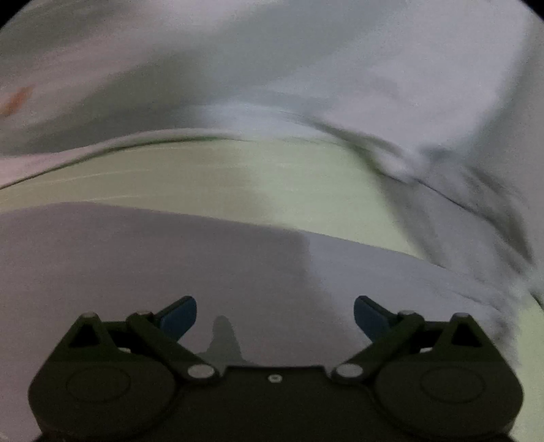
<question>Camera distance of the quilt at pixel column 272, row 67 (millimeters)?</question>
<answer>Roughly 315 millimeters from the viewpoint.</answer>
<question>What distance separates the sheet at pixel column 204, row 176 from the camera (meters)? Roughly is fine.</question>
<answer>Looks like 0.27 meters.</answer>
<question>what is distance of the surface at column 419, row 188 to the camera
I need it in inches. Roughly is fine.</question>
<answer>Somewhere near 13 inches.</answer>
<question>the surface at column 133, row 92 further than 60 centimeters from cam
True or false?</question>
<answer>False</answer>
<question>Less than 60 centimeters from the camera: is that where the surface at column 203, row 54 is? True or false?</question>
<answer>True</answer>
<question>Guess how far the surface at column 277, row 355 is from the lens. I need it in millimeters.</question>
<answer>160 millimeters or so.</answer>
